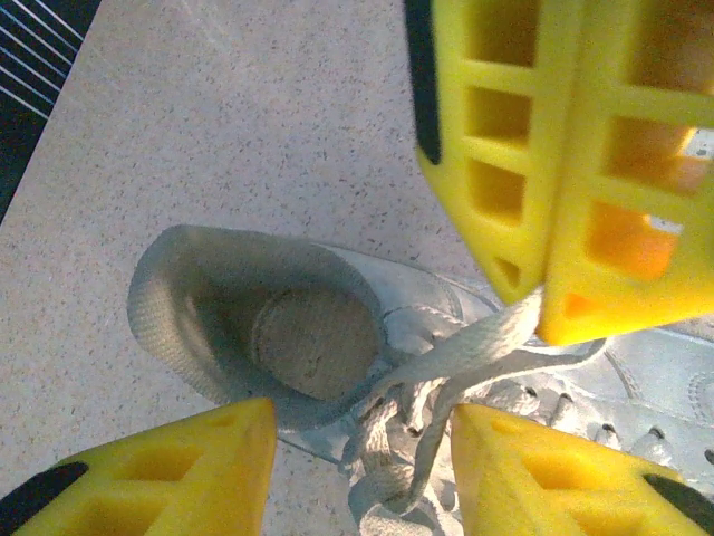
Query: distance from camera to the point at x=194, y=293, in centimetres?
Result: 16
Query: distance from camera to the point at x=335, y=220, in centimetres?
Result: 27
Query: distance from camera to the point at x=135, y=131, in centimetres?
Result: 39
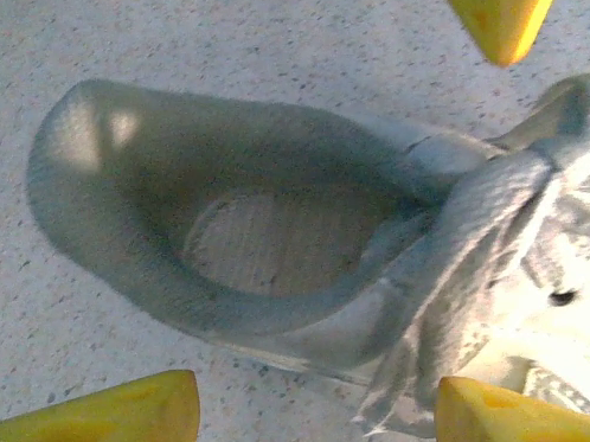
Query: distance from camera to the point at x=200, y=18, in centimetres?
Result: 29
Query: distance from camera to the point at x=518, y=366, in centimetres?
Result: 9
Query: distance from camera to the point at x=494, y=24, in centimetres?
Result: 11
